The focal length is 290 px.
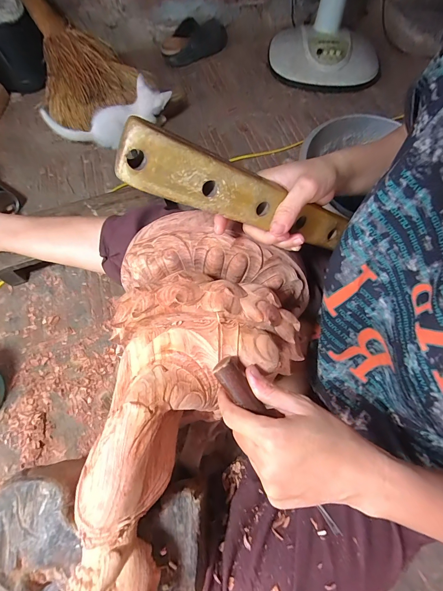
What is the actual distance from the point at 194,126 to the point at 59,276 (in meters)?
0.496

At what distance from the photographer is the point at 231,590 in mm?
299

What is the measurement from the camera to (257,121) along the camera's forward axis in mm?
773

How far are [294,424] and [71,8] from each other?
105.8 cm

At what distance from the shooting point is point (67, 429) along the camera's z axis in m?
0.454

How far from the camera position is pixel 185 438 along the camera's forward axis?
378 mm

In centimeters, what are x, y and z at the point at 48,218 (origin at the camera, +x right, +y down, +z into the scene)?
(-28.7, -12.8, 48.0)

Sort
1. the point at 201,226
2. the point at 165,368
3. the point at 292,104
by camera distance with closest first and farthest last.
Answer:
1. the point at 165,368
2. the point at 201,226
3. the point at 292,104

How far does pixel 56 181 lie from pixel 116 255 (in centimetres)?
35.5

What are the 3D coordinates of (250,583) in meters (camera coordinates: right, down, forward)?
(0.029, 0.291, 0.293)

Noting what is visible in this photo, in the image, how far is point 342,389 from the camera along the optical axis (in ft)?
1.101

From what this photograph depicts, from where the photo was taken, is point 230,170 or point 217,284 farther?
point 217,284

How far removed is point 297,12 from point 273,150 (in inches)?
23.10

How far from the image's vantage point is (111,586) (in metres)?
0.216

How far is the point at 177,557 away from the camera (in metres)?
0.271

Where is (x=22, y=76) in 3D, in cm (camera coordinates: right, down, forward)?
(-49.9, -54.8, 72.4)

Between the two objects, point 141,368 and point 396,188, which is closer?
point 396,188

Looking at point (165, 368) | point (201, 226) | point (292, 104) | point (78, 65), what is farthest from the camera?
point (292, 104)

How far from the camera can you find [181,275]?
0.284m

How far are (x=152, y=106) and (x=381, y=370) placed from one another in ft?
2.334

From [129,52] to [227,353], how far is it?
1009 millimetres

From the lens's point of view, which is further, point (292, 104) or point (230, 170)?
point (292, 104)

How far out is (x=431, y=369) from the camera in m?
0.237
